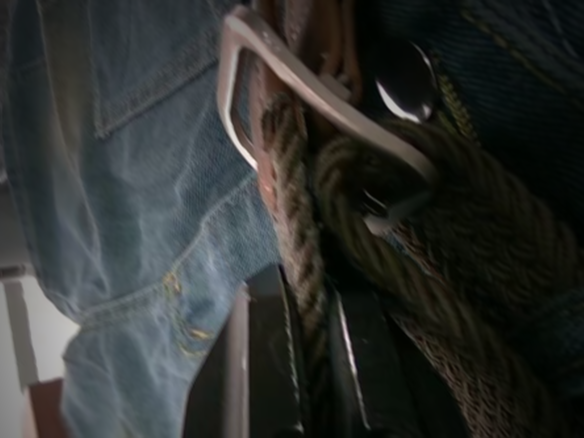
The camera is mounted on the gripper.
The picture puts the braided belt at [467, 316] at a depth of 0.076 meters.
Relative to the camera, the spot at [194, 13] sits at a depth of 0.179 meters.
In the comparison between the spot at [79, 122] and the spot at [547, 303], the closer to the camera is the spot at [547, 303].
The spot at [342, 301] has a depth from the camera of 0.072 meters.
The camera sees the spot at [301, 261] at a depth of 0.075 meters.
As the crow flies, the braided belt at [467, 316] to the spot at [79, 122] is 0.269 meters.
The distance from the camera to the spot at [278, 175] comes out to 0.082 meters.
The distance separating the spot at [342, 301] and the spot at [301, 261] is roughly 0.008 meters.
